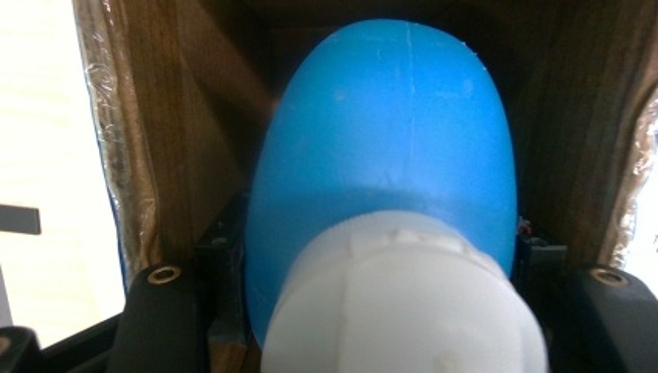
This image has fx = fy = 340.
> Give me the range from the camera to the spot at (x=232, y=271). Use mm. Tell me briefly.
The spot at (x=232, y=271) lies at roughly 73 mm from the camera.
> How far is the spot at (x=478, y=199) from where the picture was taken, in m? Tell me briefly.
The spot at (x=478, y=199) has a depth from the camera of 0.070 m.
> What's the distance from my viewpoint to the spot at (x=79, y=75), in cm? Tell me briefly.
Relative to the camera, the spot at (x=79, y=75) sits at a depth of 21.9 cm.
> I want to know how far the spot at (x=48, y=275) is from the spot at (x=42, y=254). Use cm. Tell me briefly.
The spot at (x=48, y=275) and the spot at (x=42, y=254) sit about 1.8 cm from each other.
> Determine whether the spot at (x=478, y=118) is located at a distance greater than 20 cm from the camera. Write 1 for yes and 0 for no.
0
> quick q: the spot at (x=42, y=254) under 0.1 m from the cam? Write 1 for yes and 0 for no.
0
